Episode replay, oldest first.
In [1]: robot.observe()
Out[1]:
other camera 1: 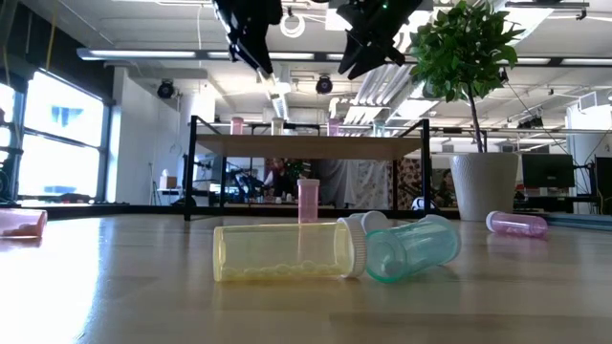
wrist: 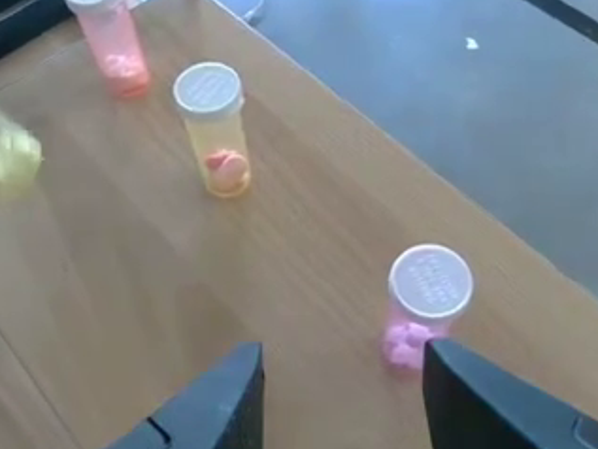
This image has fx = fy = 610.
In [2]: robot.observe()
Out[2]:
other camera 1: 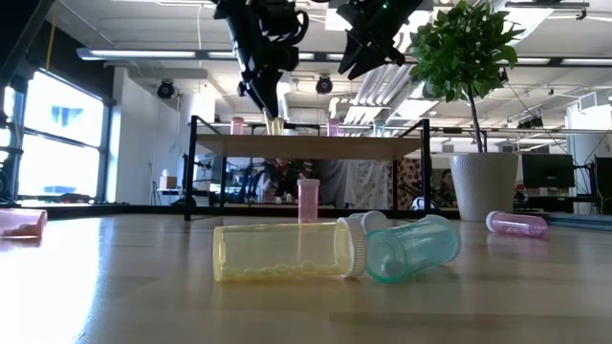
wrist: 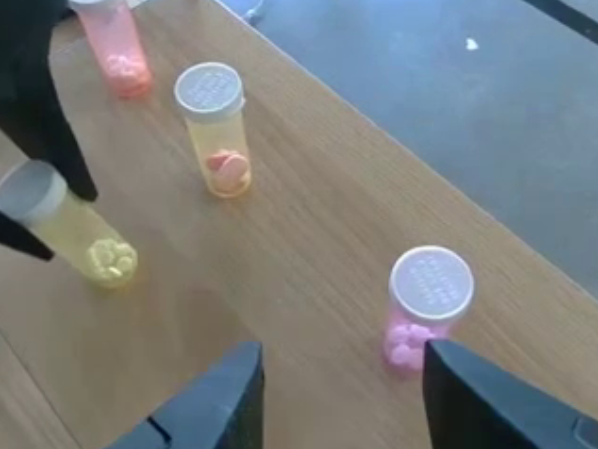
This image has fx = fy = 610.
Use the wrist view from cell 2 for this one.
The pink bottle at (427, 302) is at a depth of 19.3 centimeters.
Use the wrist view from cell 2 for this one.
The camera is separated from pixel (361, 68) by 164.3 centimeters.
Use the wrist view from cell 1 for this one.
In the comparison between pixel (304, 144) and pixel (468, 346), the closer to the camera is pixel (468, 346).
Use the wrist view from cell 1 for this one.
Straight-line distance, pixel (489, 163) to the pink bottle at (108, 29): 128.9 centimeters.
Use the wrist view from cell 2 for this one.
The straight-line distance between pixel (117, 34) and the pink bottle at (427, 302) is 20.3 centimeters.
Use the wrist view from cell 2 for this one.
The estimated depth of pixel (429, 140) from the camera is 150.9 centimeters.
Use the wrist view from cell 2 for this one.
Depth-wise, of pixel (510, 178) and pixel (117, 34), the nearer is pixel (117, 34).
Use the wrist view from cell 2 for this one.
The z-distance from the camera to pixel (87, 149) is 31.1 centimeters.
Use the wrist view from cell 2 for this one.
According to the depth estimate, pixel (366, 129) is 31.0 centimeters from the camera.
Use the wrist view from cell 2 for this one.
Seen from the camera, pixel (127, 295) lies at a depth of 26.7 centimeters.
